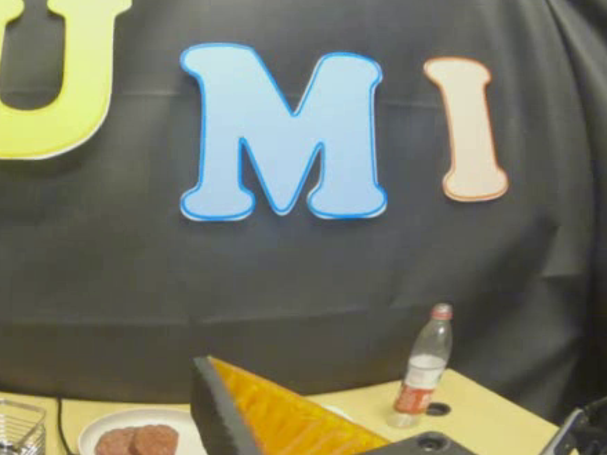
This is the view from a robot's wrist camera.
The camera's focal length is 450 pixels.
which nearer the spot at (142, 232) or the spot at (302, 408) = spot at (302, 408)
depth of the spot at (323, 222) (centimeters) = 76
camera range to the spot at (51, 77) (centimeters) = 57
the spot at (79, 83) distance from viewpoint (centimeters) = 58
